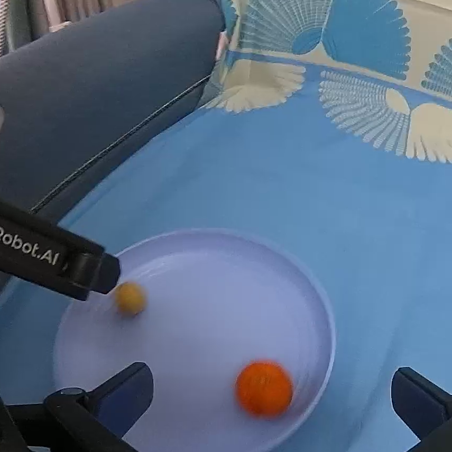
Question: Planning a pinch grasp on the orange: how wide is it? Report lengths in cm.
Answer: 3.7 cm

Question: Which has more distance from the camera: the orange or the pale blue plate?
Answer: The pale blue plate

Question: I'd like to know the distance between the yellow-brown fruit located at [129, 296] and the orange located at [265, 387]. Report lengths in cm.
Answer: 12.7 cm

